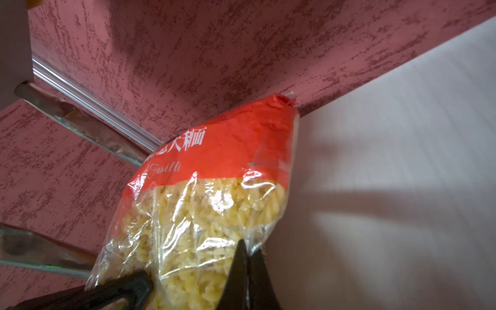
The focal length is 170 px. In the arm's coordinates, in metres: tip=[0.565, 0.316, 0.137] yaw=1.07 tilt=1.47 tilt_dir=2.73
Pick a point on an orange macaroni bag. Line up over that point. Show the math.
Orange macaroni bag: pixel (205, 194)
Spot straight below the gripper: (242, 250)
Offset right in the picture ≈ -0.001 m
Offset up in the picture ≈ 0.020 m
Picture right, in the arm's axes = (cos(yaw), sin(yaw)) = (cos(1.07), sin(1.07)) = (0.480, 0.877)
Picture up, in the arm's axes = (-sin(yaw), cos(yaw)) = (-0.877, 0.480)
Move = offset right * picture right + offset up * picture up = -0.001 * (0.480, 0.877) + 0.020 * (-0.877, 0.480) = (-0.018, 0.009) m
Goal = tip + move = (0.565, 0.316) + (-0.018, 0.009) = (0.547, 0.325) m
Distance to move = sqrt((-0.018)^2 + 0.009^2) = 0.02012 m
Lined up before moving (within 0.02 m)? 0.02012 >= 0.02, so no
